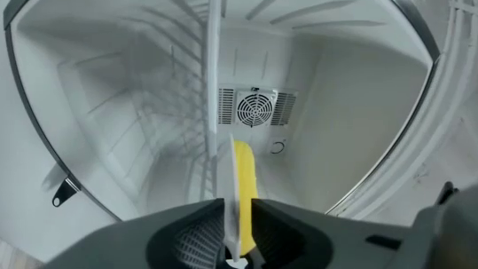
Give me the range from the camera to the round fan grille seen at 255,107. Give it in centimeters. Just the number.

28.9

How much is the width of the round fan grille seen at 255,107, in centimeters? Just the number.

7.8

